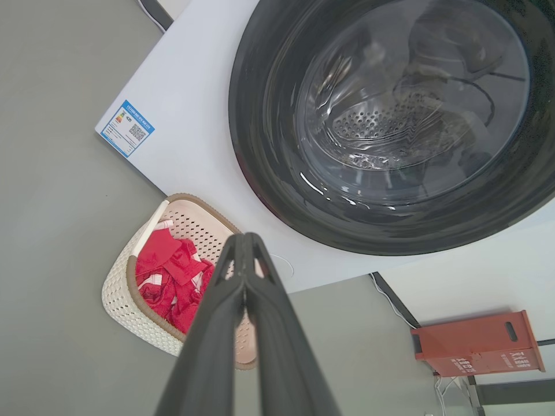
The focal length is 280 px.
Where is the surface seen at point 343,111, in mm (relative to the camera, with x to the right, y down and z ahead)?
(112, -163, 499)

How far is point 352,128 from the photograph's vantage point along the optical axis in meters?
0.52

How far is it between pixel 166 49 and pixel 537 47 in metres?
0.49

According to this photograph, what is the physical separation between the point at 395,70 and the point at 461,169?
203 millimetres

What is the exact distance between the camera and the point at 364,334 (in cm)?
118.2

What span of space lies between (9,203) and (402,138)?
659 millimetres

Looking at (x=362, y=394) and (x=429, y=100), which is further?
(x=362, y=394)

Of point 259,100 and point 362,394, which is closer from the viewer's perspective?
point 259,100

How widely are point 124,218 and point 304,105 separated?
0.41 meters

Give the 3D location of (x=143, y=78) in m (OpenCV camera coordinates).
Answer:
(-0.227, -0.222, 0.468)

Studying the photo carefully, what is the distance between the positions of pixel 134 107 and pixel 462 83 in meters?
0.53

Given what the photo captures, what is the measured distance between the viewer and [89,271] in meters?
0.46

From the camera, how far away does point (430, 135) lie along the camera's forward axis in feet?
1.65

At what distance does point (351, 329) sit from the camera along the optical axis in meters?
1.11

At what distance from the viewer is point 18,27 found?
1.682 feet

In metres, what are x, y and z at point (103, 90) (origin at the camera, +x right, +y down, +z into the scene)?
(-0.402, -0.274, 0.625)

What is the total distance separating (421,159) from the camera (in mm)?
532

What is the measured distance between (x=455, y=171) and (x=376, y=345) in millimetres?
959

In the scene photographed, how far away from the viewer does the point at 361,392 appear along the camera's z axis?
100.9 cm

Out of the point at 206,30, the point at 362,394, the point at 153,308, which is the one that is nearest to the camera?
the point at 206,30

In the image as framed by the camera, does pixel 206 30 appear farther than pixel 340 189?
No

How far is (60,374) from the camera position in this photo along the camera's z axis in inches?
14.73

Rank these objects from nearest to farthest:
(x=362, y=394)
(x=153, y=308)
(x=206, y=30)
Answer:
(x=206, y=30), (x=153, y=308), (x=362, y=394)
